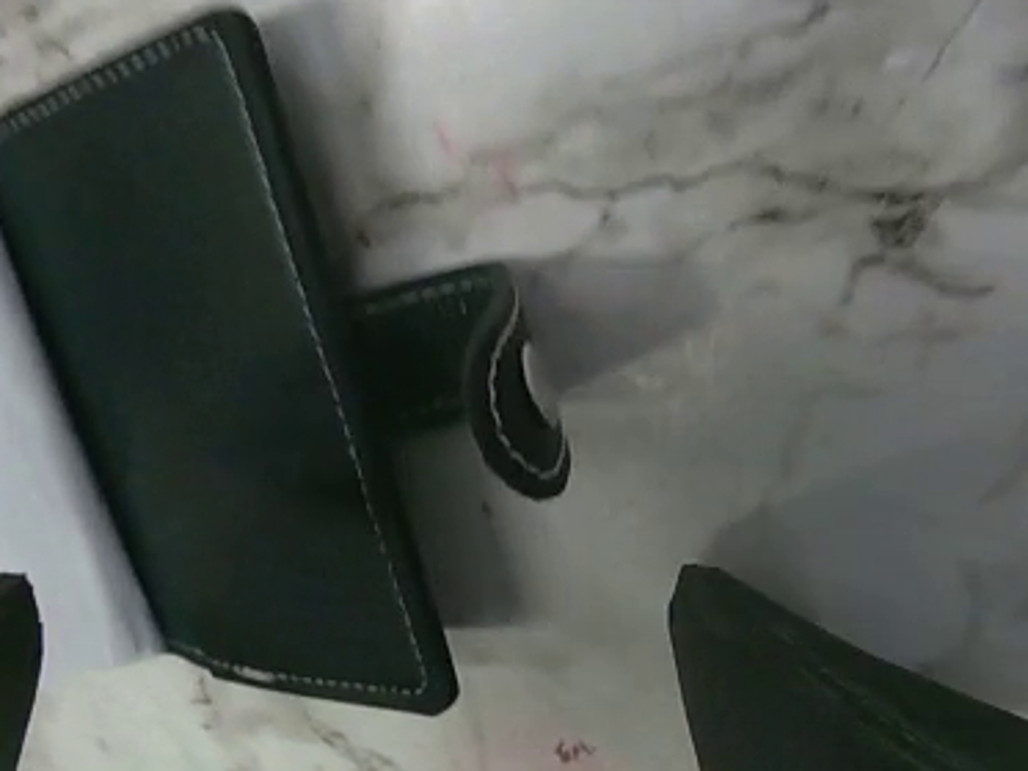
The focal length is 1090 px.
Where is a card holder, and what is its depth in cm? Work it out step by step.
Position in the image: (238, 397)
Endpoints: (74, 80), (425, 584)
Size in pixels = √((425 − 74)² + (584 − 80)²) = 614 px
Physical size ≈ 9.0 cm
Distance = focal length × physical size / size in pixels = 1090 × 9.0 / 614 = 16.0 cm
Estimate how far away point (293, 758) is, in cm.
21.4
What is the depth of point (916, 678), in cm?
9.9
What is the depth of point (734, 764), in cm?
12.2
